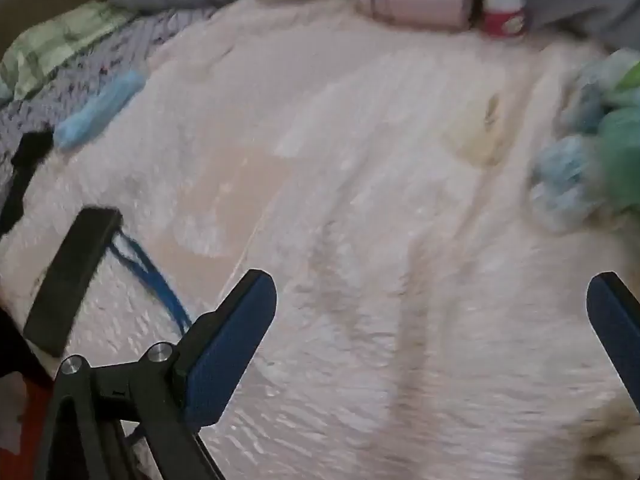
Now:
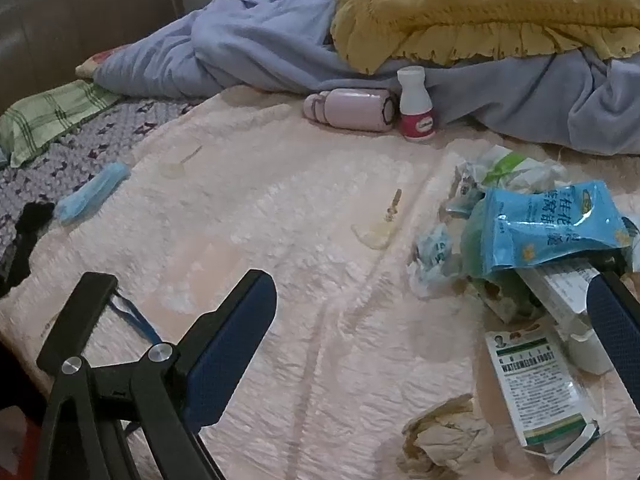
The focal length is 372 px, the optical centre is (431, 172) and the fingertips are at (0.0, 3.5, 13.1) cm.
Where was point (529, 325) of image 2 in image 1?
out of view
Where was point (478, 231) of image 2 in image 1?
[637, 147]
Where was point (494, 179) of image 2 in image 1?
[628, 89]
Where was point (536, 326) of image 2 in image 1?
out of view
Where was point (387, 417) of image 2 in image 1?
[531, 407]
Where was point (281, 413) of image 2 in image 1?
[369, 410]
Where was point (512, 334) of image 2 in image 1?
out of view
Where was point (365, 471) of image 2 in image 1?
out of view
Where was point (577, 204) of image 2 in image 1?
out of view
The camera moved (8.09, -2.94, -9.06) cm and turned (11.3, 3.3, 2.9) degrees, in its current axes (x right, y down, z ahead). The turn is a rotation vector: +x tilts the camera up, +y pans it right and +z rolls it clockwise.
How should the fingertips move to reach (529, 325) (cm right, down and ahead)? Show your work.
Match in image 1: out of view, so can't triangulate
Depth ≈ 28.4 cm
Right of the camera ≈ 8.2 cm
Down from the camera ≈ 12.8 cm
From the fingertips = (right, down, depth) - fingertips = (8.2, 12.8, 28.4) - (0.0, 3.5, 13.1) = (8.2, 9.3, 15.3) cm
Would the fingertips close on that exact spot? no
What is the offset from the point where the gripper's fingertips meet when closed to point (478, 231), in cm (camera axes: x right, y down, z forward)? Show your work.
Match in image 1: (637, 147)
Lens distortion: too large to triangulate
Depth ≈ 33.1 cm
Right of the camera = (x - centre x) * depth / focal length = (478 - 431) * 33.1 / 372 = 4.2 cm
Down from the camera = (y - centre y) * depth / focal length = (231 - 172) * 33.1 / 372 = 5.2 cm
From the fingertips = (right, down, depth) - fingertips = (4.2, 5.2, 33.1) - (0.0, 3.5, 13.1) = (4.2, 1.7, 20.0) cm
Would the fingertips close on that exact spot? no
